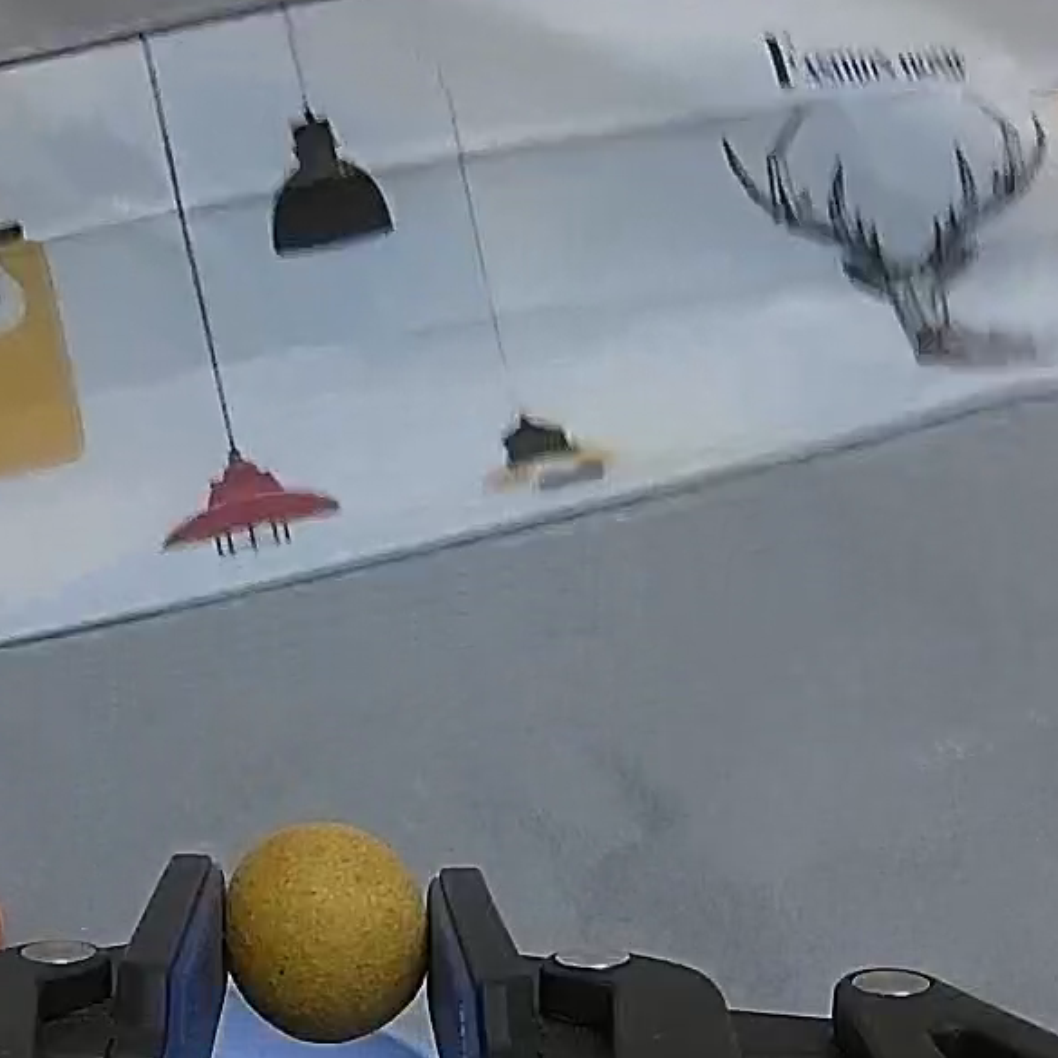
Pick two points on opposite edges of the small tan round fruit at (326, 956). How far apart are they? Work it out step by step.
Actual span ≈ 2.3 cm
Opposite edges: (320, 822), (331, 1043)
Apparent span = √((331 - 320)² + (1043 - 822)²) = 221 px
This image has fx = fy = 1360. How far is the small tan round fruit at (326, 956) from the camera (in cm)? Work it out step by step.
Distance from the camera = focal length · actual span / apparent span = 1360 · 2.3 / 221 = 14.2 cm
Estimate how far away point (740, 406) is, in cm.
61.7
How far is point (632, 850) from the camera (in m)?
0.379
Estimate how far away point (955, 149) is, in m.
0.636
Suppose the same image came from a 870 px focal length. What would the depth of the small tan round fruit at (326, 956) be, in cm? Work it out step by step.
Distance from the camera = focal length · actual span / apparent span = 870 · 2.3 / 221 = 9.1 cm
